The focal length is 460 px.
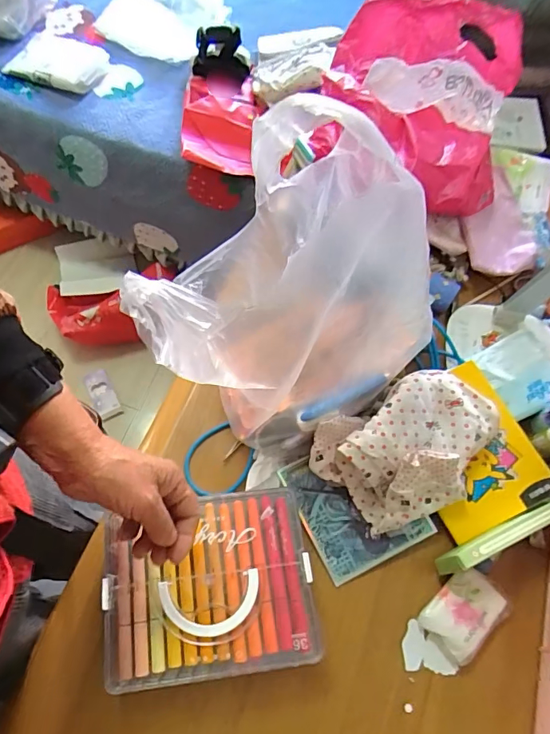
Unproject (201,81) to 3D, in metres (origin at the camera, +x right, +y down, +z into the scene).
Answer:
(-0.193, -0.735, 1.209)

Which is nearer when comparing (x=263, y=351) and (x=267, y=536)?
(x=267, y=536)

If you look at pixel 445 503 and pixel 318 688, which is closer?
pixel 318 688

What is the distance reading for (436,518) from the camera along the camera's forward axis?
1.725 feet

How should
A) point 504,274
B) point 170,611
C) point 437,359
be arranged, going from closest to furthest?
point 170,611, point 437,359, point 504,274

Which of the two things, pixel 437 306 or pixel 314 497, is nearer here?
pixel 314 497

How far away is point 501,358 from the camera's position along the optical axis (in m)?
0.606

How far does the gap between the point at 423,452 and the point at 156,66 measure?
1.301m

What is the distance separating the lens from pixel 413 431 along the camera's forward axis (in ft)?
1.639

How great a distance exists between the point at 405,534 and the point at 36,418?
40.6cm

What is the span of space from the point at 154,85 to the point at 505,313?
1.141 meters

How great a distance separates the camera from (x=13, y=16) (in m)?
1.188

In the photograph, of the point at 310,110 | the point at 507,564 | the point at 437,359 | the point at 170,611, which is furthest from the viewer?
the point at 437,359

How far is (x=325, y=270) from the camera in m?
0.455

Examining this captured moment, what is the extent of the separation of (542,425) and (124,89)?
50.17 inches

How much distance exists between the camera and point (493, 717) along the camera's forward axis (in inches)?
17.96

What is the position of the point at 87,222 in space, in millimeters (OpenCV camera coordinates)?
(-587, -448, 1414)

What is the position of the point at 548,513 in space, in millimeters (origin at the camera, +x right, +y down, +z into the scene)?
(277, 151, 488)

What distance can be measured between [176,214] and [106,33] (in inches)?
22.29

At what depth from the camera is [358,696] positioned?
0.460 meters

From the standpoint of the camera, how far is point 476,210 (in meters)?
0.715

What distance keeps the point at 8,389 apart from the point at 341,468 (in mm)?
343

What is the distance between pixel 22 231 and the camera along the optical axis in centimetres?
152.2
